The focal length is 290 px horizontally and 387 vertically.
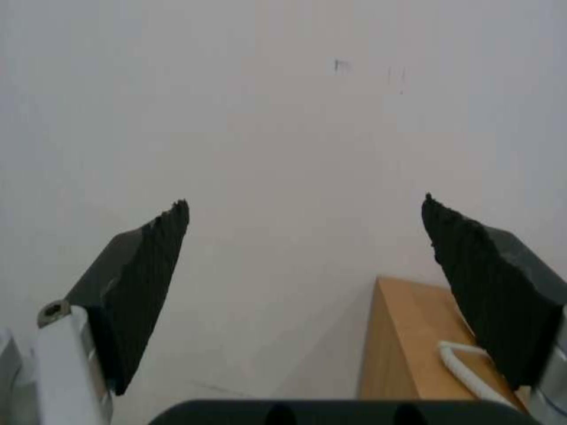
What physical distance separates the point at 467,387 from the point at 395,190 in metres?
0.25

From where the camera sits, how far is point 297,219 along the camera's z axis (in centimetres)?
53.1

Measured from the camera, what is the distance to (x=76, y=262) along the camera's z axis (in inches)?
23.74

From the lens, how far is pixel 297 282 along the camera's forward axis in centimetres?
55.6

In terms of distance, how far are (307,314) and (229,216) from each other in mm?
209

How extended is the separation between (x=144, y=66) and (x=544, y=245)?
0.73 m

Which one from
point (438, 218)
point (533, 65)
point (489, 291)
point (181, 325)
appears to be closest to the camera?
point (489, 291)

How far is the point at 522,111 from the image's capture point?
454mm

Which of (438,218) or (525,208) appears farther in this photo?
(525,208)

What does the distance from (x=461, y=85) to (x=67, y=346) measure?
542 mm

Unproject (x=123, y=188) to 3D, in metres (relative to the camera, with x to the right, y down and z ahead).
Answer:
(-0.313, -0.034, 0.558)

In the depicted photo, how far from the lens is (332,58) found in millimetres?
471

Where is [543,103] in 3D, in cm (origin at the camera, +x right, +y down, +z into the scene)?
(40.3, -12.7, 44.8)

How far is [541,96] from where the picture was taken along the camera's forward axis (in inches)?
17.60

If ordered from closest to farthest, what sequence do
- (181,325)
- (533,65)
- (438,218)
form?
(438,218) → (533,65) → (181,325)

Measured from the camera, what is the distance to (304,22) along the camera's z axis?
465 millimetres

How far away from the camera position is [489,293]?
91 millimetres

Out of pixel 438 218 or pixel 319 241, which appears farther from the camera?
pixel 319 241

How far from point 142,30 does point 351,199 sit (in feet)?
1.39

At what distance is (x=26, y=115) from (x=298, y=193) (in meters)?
0.53

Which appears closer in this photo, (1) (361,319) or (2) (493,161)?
(2) (493,161)

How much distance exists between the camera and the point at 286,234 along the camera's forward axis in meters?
0.54

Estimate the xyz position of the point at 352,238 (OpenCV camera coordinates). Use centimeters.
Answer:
(12.4, 3.6, 52.6)
